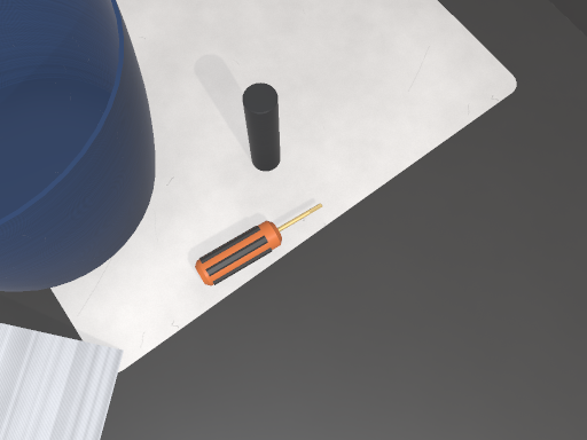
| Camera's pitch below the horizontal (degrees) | 71 |
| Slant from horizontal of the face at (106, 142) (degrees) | 89 |
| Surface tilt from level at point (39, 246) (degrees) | 86 |
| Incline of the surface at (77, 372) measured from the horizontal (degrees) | 40 |
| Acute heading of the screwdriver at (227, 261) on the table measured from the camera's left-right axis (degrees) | 32 |
